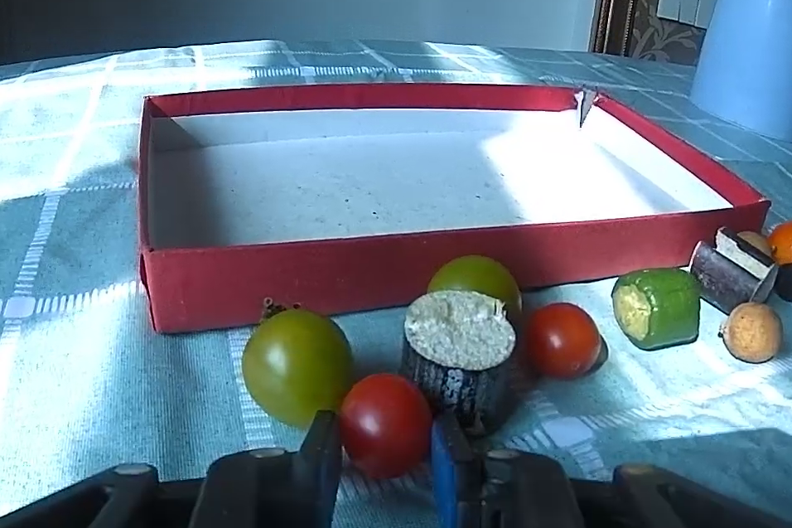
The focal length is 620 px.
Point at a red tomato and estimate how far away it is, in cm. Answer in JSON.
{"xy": [385, 410], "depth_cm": 14.2}
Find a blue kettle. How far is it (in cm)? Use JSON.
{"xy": [758, 70], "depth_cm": 55.1}
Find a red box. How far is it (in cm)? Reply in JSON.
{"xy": [537, 178], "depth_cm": 36.8}
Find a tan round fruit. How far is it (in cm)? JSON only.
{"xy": [753, 331], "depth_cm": 22.1}
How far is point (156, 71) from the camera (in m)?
0.489
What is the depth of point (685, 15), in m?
1.056
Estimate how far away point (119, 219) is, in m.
0.281
